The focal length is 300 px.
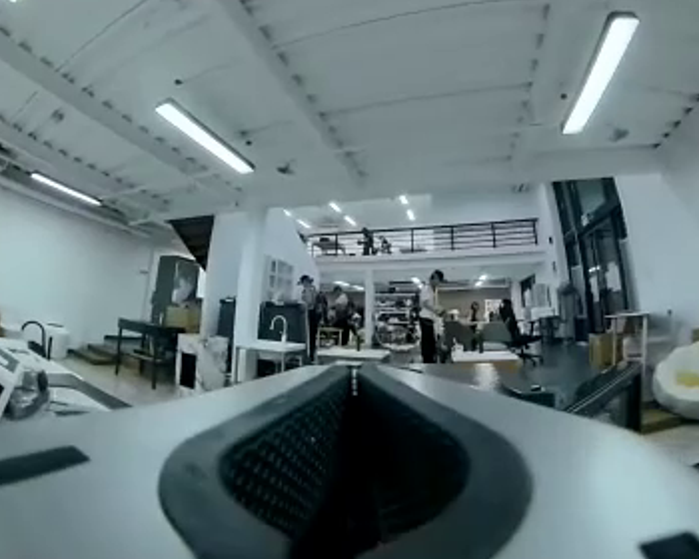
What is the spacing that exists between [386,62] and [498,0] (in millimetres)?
897

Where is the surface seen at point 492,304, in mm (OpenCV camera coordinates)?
(2307, 464, 4669)

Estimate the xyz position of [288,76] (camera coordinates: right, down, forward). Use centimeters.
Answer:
(-48.1, -151.3, 192.0)

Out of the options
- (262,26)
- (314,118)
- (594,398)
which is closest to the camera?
(594,398)

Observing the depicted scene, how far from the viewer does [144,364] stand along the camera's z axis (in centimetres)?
463.8

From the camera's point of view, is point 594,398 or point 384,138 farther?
point 384,138

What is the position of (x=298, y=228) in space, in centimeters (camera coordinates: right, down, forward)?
(-80.9, -78.8, 465.7)

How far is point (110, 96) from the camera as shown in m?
2.089

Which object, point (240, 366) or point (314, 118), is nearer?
point (314, 118)

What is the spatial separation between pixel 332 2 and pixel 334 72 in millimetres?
627

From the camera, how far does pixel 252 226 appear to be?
417.0cm

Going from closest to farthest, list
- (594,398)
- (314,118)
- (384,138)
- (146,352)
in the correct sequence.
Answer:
1. (594,398)
2. (314,118)
3. (384,138)
4. (146,352)

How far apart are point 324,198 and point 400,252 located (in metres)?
1.487

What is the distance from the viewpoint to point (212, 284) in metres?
4.498

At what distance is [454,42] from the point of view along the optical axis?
5.193 feet

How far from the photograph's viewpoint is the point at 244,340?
157.09 inches

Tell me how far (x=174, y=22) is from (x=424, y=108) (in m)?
2.130

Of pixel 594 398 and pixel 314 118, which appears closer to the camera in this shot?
pixel 594 398

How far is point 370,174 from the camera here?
3.726 meters

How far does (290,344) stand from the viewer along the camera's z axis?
12.516 ft

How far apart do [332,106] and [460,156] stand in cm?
166.7

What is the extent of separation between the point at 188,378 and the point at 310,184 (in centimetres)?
302.6

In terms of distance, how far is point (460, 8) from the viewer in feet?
4.274
